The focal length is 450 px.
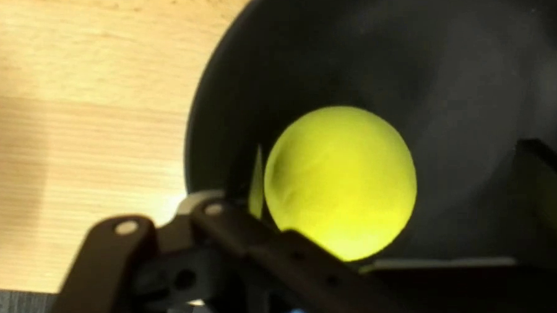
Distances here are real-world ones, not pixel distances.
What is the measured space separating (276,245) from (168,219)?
15.9 centimetres

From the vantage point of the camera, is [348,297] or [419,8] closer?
[348,297]

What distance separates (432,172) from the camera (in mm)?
203

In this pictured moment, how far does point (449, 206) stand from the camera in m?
0.207

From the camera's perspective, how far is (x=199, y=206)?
0.382ft

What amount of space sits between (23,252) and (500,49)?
26.3 centimetres

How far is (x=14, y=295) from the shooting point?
167.8cm

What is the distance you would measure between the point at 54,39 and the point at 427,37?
0.503 feet

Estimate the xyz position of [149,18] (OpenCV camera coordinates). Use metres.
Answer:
(-0.052, -0.056, 0.188)

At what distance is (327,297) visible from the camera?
0.077 meters

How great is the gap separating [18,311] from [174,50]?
1.856 m

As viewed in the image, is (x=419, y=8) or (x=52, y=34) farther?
(x=52, y=34)

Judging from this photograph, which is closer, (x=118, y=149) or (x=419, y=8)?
(x=419, y=8)

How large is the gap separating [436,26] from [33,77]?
0.172 metres

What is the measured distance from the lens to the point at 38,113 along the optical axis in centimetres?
21.8

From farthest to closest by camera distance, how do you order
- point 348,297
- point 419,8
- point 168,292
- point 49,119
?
point 49,119, point 419,8, point 168,292, point 348,297

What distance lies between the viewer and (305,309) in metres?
0.080

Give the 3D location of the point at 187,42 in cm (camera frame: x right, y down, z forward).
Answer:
(-3.7, -4.7, 19.1)

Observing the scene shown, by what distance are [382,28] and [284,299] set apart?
4.74 inches

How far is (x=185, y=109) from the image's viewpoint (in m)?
0.208

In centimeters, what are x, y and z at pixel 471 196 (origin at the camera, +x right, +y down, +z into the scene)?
(8.9, 1.9, 20.3)

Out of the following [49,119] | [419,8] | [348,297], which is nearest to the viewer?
[348,297]

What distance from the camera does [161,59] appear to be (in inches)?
7.75
